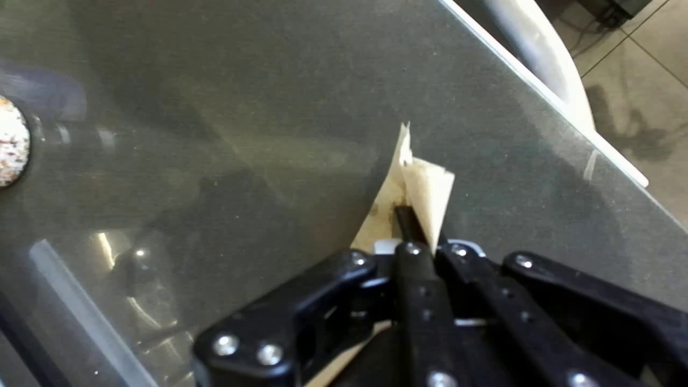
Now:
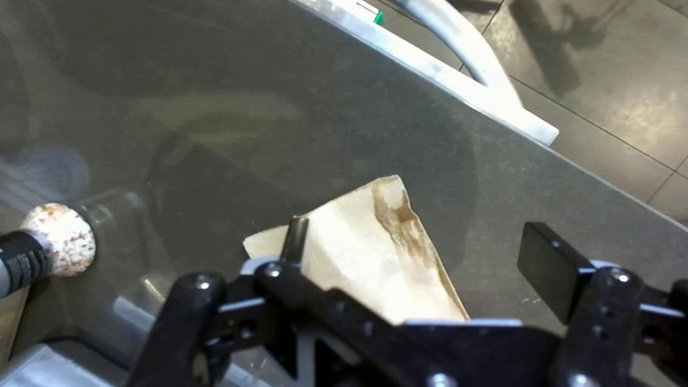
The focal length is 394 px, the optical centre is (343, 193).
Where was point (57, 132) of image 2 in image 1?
[34, 14]
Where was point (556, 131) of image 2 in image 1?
[643, 180]
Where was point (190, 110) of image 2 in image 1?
[188, 22]
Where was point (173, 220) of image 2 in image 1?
[125, 153]
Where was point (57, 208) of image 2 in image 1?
[2, 101]
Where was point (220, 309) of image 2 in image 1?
on the gripper
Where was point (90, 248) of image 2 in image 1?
[18, 160]
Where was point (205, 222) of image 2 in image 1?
[160, 166]
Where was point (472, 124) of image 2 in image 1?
[539, 124]
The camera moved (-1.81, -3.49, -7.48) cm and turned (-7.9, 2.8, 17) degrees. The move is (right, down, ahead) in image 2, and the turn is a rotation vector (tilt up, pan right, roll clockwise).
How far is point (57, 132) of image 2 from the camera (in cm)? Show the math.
In image 1: (34, 14)
Lens distortion: small
With the camera's turn undone = (34, 14) rotated by (7.9, -2.8, -17) degrees = (-71, 50)
Disparity in x = -71 - 57 = -128 px
Pixels from centre = -71 - 343 = -414 px
Depth = (focal length × move right - pixels from centre × move ahead) / disparity = (394 × (-1.81) - (-414) × (-7.48)) / (-128) = (-713.14 - 3096.72) / (-128) = -3809.86 / (-128) = 29.8 cm
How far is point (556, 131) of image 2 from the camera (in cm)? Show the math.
In image 1: (643, 180)
Lens distortion: small
With the camera's turn undone = (643, 180) rotated by (7.9, -2.8, -17) degrees = (597, 43)
Disparity in y = 43 - 131 = -88 px
Pixels from centre = 43 - 193 = -150 px
Depth = (focal length × move down - pixels from centre × move ahead) / disparity = (394 × (-3.49) - (-150) × (-7.48)) / (-88) = (-1375.06 - 1122) / (-88) = -2497.06 / (-88) = 28.4 cm
